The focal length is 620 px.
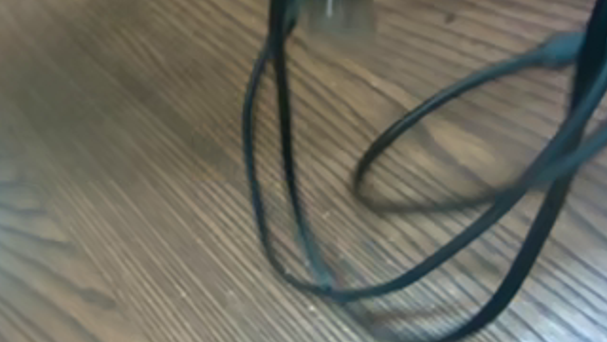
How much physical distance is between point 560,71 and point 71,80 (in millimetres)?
259

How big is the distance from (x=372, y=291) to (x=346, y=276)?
1.3 centimetres

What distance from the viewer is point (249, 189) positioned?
0.29 metres

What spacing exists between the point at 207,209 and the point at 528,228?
13.8 centimetres

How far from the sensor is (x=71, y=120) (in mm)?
350

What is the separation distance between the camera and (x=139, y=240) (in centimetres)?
30.2

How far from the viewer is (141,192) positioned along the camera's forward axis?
12.33 inches

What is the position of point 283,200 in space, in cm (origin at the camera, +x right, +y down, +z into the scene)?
(-1.0, 1.4, 28.6)

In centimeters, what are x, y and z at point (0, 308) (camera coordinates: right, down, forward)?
(-16.7, 7.6, 31.3)

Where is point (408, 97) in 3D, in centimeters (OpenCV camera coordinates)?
(4.4, -3.1, 28.7)

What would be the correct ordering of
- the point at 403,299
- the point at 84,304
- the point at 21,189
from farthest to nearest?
the point at 21,189 > the point at 84,304 > the point at 403,299

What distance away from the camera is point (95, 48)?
14.40 inches

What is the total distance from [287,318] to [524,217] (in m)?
0.10

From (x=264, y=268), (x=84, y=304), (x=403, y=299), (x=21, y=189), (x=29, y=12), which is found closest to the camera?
(x=403, y=299)

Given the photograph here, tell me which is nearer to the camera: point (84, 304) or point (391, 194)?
point (391, 194)

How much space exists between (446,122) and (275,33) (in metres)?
0.10

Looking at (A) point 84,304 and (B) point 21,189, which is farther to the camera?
(B) point 21,189

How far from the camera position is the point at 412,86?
28.9cm

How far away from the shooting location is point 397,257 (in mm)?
260

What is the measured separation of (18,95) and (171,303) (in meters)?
0.19

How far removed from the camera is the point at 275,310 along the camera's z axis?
0.27 meters

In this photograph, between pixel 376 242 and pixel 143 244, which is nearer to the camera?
pixel 376 242

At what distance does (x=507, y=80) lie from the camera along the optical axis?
0.28 meters
